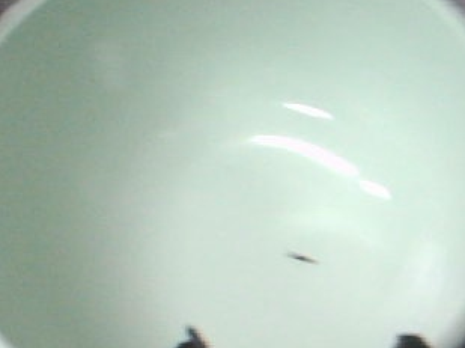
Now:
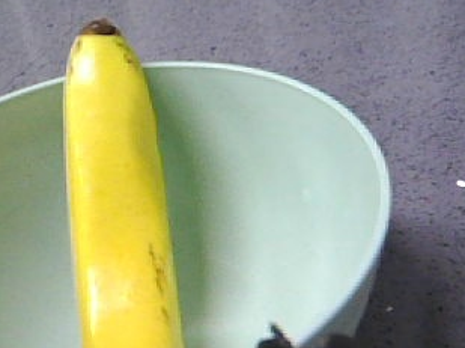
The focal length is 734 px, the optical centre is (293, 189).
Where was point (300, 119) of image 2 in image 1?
[437, 34]
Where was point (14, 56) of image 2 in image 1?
out of view
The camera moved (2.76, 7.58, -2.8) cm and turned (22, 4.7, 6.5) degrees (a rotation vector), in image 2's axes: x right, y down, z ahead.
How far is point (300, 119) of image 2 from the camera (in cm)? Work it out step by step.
In image 1: (437, 34)
Lens distortion: small
Without the rotation = (437, 34) rotated by (-22, -4.7, -6.5) degrees = (372, 307)
Disparity in y = 307 − 119 = 188 px
Pixels from centre = 307 − 189 = 118 px
Depth = (focal length × move down − pixels from centre × move ahead) ÷ disparity = (734 × 7.58 − 118 × (-2.8)) ÷ 188 = (5563.72 − (-330.4)) ÷ 188 = 5894.12 ÷ 188 = 31.4 cm
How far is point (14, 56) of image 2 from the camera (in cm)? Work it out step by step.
In image 1: out of view, so can't triangulate
Depth ≈ 57.0 cm
